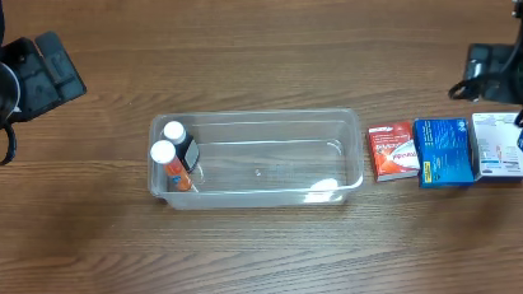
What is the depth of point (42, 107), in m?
0.544
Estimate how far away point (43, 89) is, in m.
0.543
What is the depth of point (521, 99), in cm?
66.2
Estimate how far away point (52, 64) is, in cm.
56.1
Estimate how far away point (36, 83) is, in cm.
54.2
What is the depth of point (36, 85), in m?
0.542
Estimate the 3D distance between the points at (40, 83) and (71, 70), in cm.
3.5
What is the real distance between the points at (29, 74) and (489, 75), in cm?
49.3
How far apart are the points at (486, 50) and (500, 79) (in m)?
0.043
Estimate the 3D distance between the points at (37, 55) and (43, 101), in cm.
4.3
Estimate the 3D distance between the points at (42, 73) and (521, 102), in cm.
51.6
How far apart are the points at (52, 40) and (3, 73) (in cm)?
8.8
